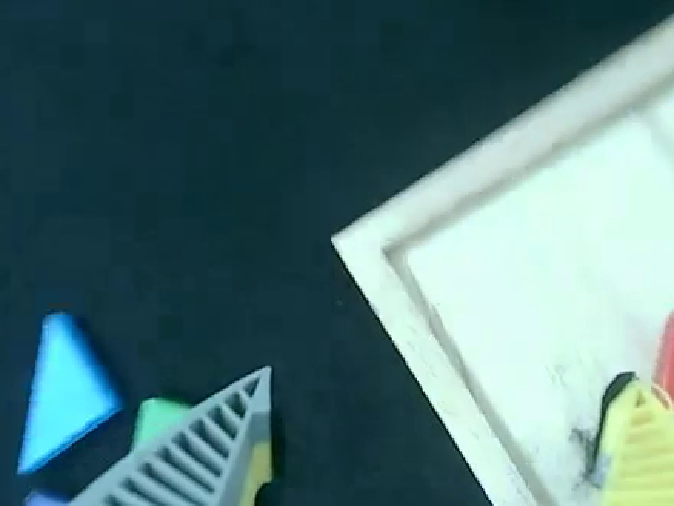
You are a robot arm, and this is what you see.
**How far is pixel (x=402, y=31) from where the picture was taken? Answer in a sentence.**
It's roughly 20.4cm from the lens.

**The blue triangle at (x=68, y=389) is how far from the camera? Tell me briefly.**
Looks like 19.5cm.

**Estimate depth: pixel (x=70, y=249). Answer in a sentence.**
It's 21.2cm away.

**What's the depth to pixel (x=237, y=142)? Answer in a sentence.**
Its depth is about 20.8cm.

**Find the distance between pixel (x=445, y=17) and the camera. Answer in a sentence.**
Pixel (x=445, y=17) sits about 20.2cm away.

